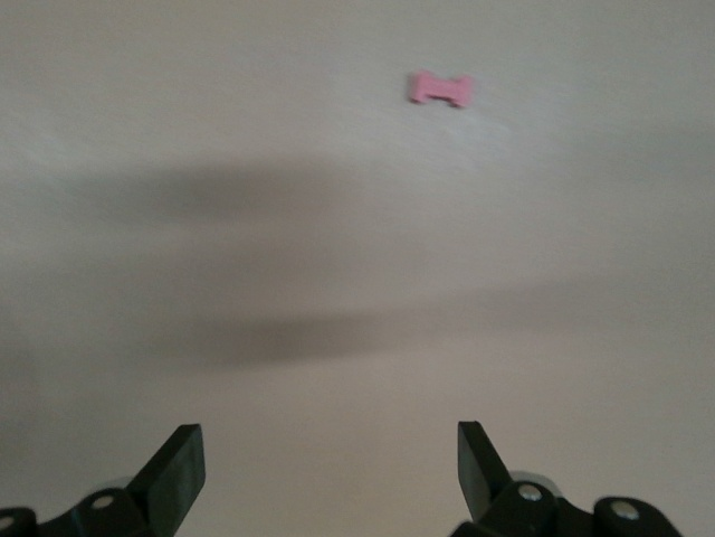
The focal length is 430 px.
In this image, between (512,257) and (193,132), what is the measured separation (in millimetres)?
210

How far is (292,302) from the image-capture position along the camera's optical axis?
28.0 cm

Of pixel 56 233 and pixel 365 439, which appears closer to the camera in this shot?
pixel 56 233

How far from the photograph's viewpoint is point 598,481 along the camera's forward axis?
0.324 m

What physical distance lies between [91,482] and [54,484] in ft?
0.083

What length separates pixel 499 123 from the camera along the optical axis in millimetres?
258

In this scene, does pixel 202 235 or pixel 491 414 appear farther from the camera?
pixel 491 414

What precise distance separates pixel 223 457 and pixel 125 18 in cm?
28.2

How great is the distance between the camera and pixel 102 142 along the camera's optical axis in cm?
25.1

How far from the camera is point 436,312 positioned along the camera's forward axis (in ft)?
0.937

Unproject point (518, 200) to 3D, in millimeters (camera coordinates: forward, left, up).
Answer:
(270, -99, 43)

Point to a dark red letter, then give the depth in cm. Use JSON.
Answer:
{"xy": [439, 87], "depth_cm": 25.1}

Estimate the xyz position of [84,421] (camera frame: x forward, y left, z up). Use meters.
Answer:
(0.293, 0.189, -0.103)

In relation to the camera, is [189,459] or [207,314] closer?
[189,459]

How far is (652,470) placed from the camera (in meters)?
0.324

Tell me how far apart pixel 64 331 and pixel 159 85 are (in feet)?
0.549

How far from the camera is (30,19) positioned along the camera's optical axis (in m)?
0.234

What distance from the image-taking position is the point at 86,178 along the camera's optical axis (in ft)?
0.837
